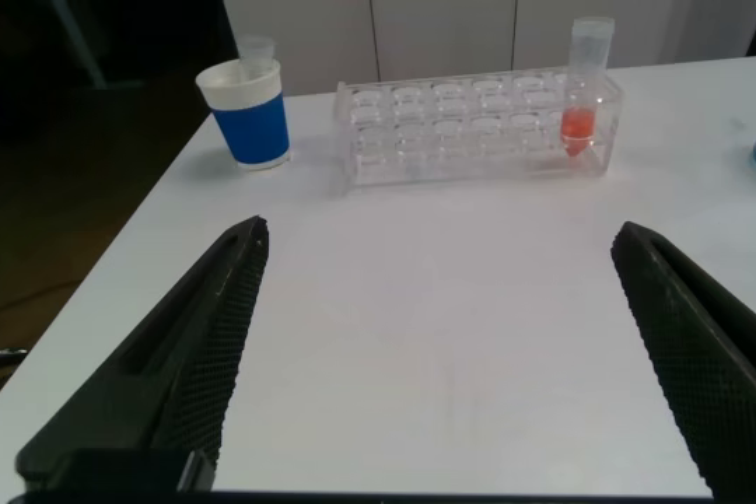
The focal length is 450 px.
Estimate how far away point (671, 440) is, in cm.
22.5
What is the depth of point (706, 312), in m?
0.087
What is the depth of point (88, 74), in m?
3.022
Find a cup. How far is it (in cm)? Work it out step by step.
Position in the image: (245, 104)
Edge pixels: (236, 61), (249, 168)
Span in pixels = √((249 - 236)² + (168 - 61)²) = 108 px
Actual span ≈ 10.6 cm
Depth = focal length · actual span / span in pixels = 450 · 10.6 / 108 = 44.2 cm
